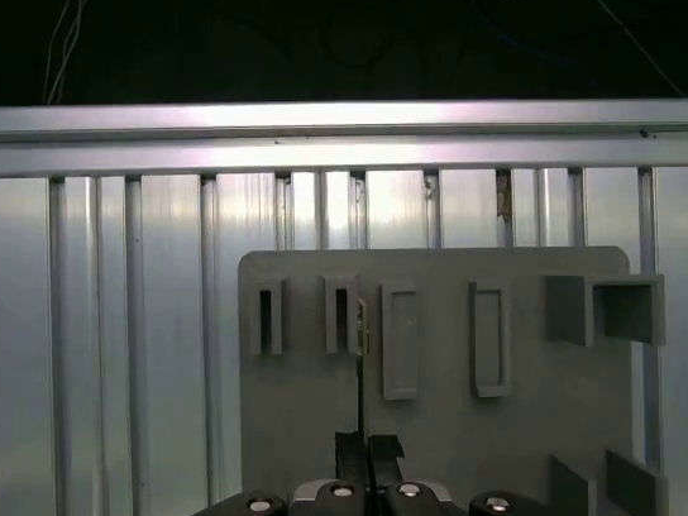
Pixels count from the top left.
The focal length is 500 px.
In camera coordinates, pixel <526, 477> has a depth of 262mm.
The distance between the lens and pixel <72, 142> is 261mm.
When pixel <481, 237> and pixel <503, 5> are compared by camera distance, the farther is pixel <503, 5>.
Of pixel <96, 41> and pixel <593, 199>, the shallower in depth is pixel <593, 199>.
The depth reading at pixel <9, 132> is 257mm.
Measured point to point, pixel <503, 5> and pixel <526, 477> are 1125mm apart.
